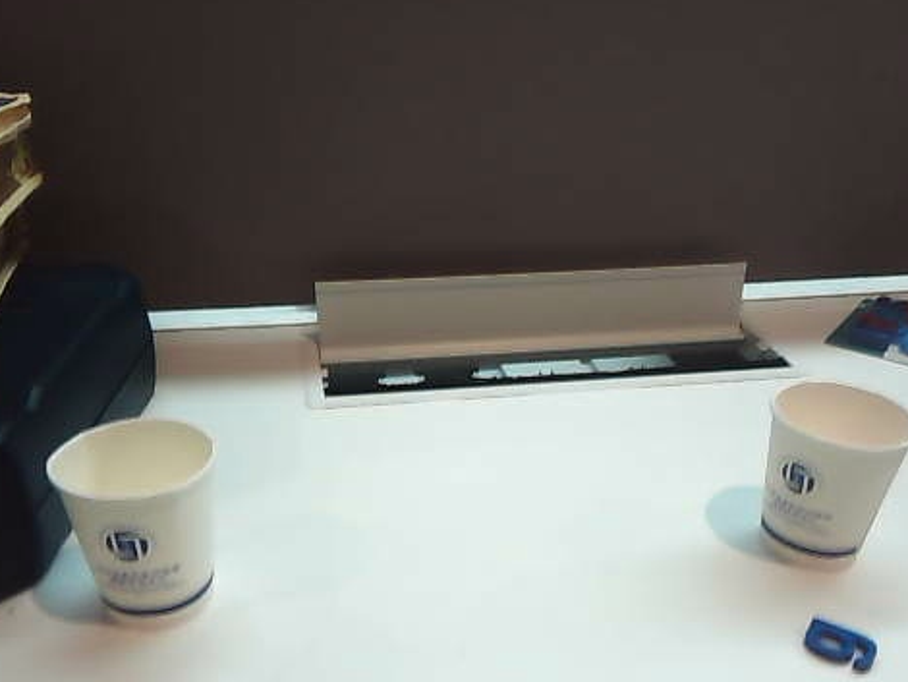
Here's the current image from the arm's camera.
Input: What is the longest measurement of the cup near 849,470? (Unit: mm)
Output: 100 millimetres.
